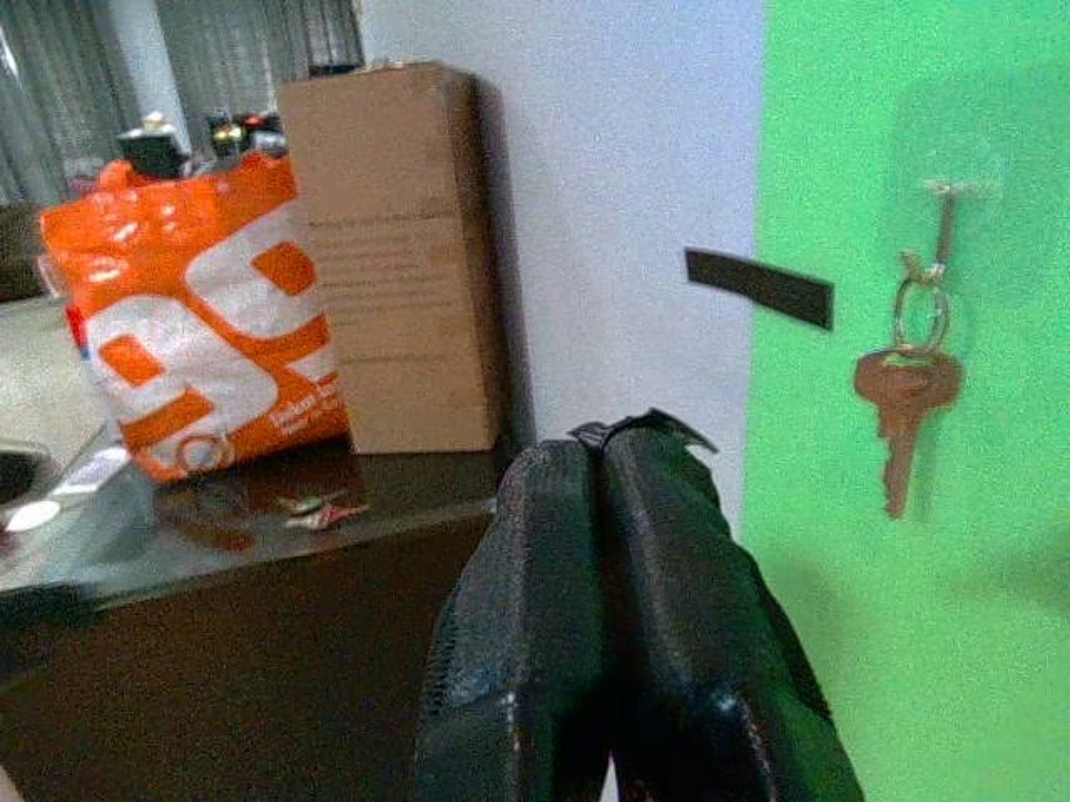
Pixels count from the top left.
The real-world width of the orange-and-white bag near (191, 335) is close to 11.1 in.
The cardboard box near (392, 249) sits 27.0 in from the camera.
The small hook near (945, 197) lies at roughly 7.2 in from the camera.
